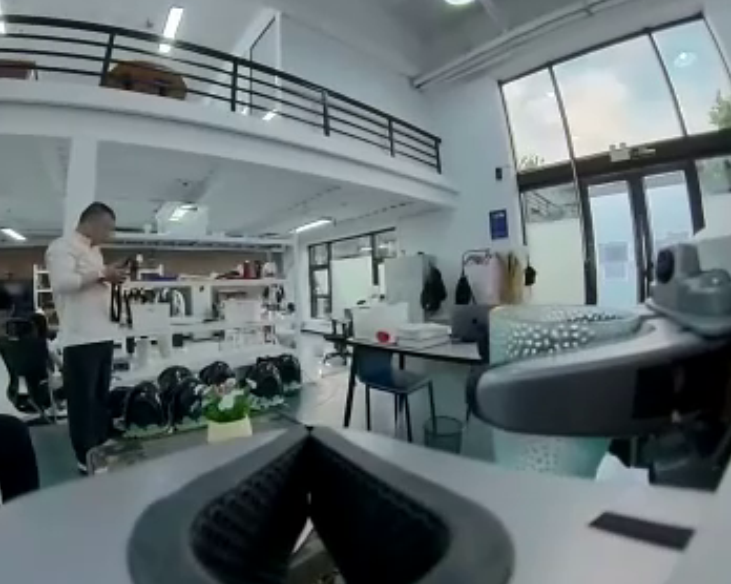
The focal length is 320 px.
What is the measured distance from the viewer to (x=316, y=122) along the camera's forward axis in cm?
364.8

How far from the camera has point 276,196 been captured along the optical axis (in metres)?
4.65

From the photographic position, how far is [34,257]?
4624mm

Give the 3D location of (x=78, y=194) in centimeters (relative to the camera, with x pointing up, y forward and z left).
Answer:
(75.8, 179.1, 220.7)

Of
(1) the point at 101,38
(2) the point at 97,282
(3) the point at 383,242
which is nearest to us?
(2) the point at 97,282

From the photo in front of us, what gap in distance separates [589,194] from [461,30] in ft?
11.30

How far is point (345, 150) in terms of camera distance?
3.53 metres

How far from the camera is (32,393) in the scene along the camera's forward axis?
1742 millimetres

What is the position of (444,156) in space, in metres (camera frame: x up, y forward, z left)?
(2.356, 5.349, -1.437)

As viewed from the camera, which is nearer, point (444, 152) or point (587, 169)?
point (587, 169)

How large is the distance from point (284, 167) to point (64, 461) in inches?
125.11

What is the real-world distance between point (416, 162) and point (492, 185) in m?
1.26

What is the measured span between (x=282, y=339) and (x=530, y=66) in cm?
573.1

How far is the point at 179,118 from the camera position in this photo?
7.371ft

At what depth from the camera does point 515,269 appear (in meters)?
4.52

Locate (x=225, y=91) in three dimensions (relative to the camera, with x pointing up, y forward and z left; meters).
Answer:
(2.344, 3.031, 1.547)

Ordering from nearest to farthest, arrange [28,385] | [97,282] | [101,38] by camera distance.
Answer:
1. [97,282]
2. [28,385]
3. [101,38]

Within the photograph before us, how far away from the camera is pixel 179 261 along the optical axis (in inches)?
254.11

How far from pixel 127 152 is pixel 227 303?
173.5cm

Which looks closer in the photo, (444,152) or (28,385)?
(28,385)

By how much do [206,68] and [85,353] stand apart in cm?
299.7

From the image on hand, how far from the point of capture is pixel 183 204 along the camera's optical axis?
8.244 ft

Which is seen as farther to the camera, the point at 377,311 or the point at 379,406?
the point at 379,406
